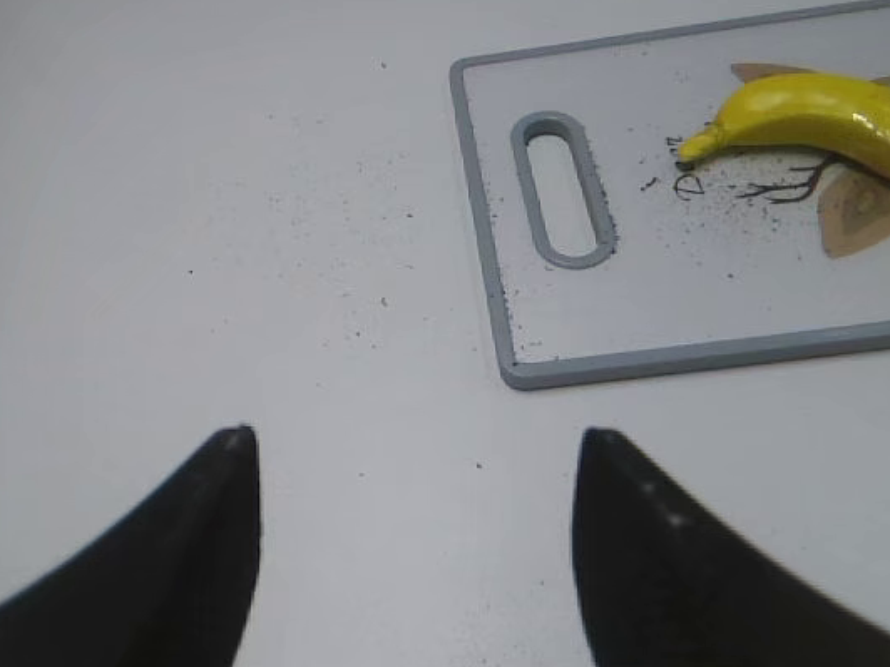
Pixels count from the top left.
jaw alignment to the banana	Right: 21.7 centimeters, up: 0.1 centimeters.
distance camera to the banana	39.8 centimeters.
